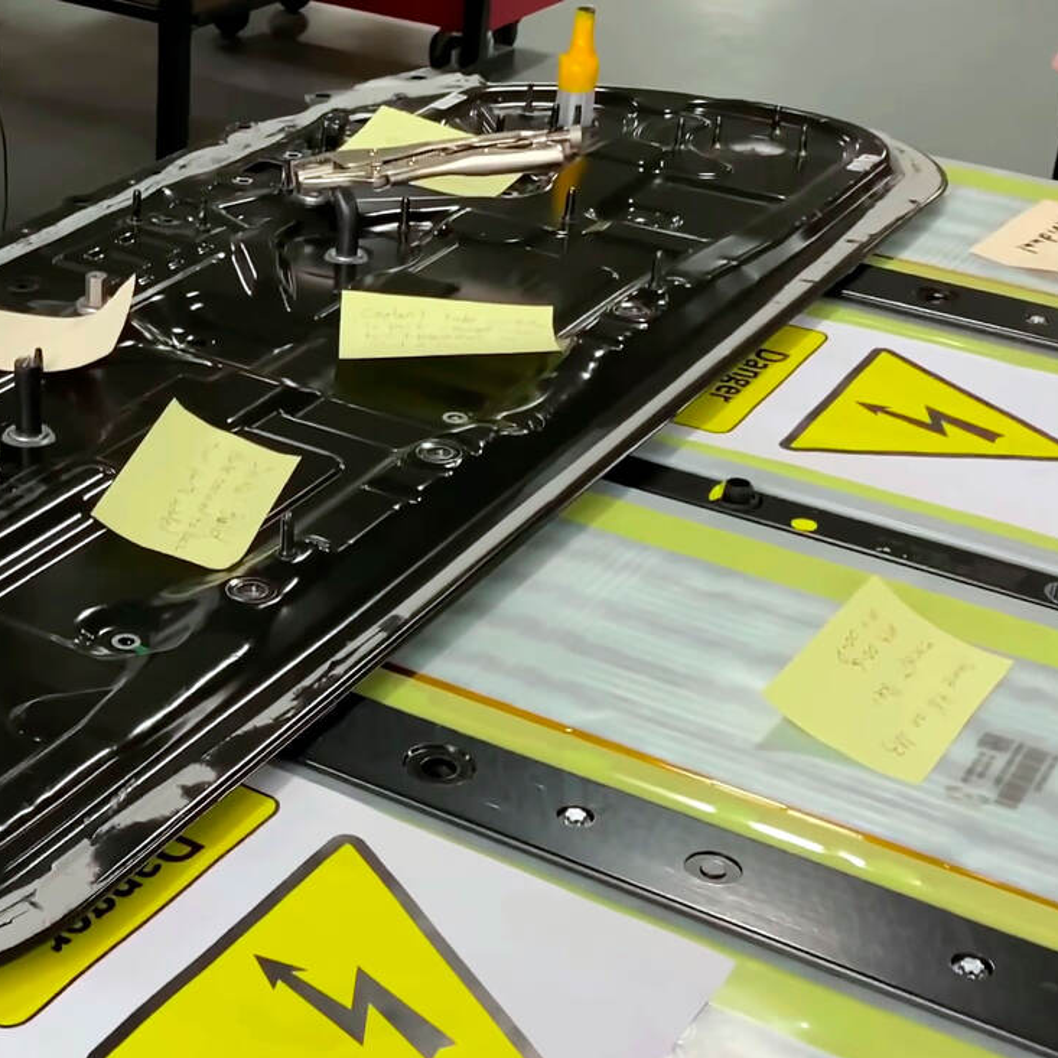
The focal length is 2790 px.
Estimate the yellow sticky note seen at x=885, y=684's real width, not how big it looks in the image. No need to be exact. I'd estimate 8 centimeters.
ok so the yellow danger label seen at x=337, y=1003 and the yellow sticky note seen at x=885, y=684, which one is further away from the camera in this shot The yellow sticky note lies farther out.
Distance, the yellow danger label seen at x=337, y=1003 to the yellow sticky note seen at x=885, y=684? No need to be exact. My estimate is 32 centimeters.
